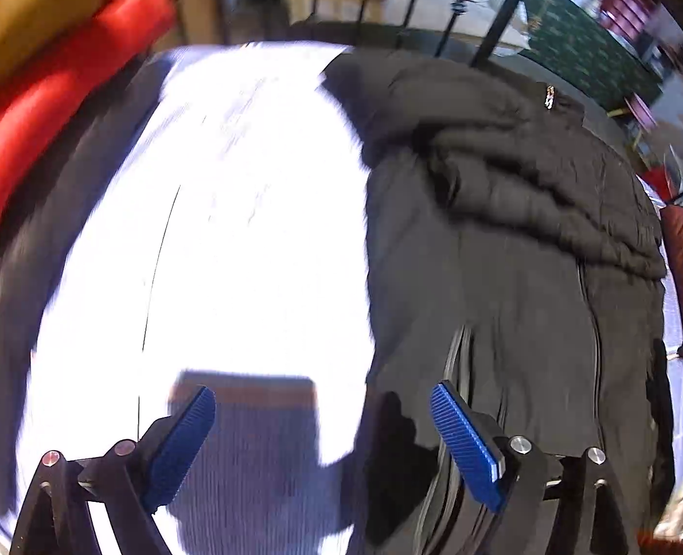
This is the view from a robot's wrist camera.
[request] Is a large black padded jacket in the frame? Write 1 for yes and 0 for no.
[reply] 1
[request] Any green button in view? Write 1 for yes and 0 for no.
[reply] 0
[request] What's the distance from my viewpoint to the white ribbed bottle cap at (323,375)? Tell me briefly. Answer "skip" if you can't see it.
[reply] skip
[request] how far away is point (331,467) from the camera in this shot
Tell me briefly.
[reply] Point (331,467) appears at a camera distance of 16.2cm.
